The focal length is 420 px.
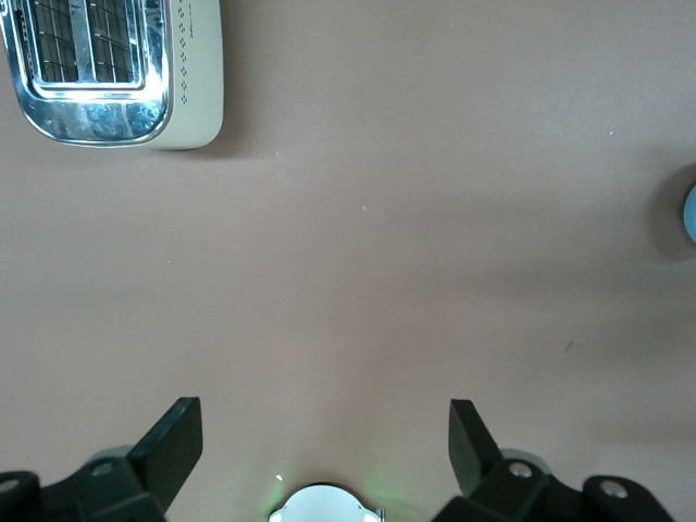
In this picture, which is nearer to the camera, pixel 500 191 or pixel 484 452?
pixel 484 452

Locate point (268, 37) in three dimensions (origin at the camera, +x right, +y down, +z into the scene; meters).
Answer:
(-0.108, -0.295, 0.541)

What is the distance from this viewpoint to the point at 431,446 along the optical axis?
67.9cm

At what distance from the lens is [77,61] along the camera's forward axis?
404 millimetres

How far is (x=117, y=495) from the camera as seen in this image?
0.097 metres

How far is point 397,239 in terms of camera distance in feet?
1.970

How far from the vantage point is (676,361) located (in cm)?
63.3

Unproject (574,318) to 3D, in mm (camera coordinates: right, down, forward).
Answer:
(331, 78, 621)

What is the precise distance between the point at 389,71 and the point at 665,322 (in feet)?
1.769

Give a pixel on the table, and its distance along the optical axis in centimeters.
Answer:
(326, 434), 67.9 centimeters

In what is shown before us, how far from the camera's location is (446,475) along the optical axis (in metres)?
0.692

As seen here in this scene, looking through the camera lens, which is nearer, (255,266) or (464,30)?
(464,30)

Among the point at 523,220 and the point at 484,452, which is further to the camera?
the point at 523,220

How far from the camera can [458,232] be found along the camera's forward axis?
0.595 meters

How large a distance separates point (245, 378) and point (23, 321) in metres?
0.353

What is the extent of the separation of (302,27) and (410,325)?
1.421 feet

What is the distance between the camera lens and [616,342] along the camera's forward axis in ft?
2.059

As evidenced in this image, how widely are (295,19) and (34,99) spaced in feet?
1.018
